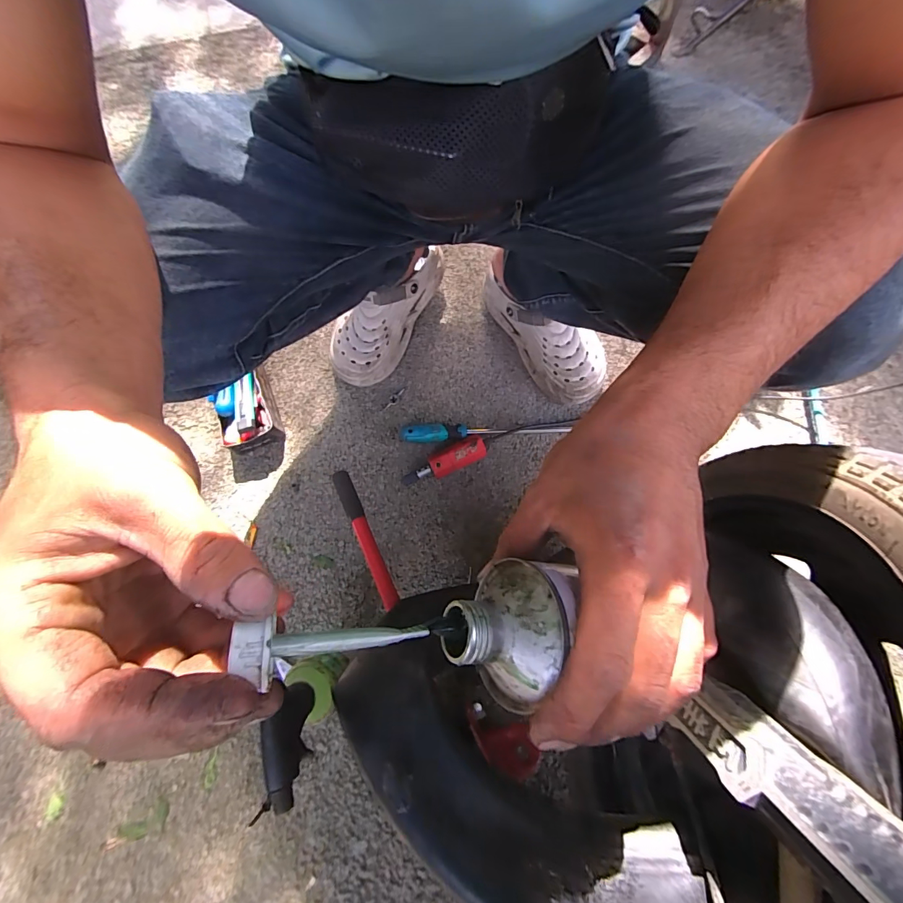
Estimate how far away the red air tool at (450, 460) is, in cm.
63.9
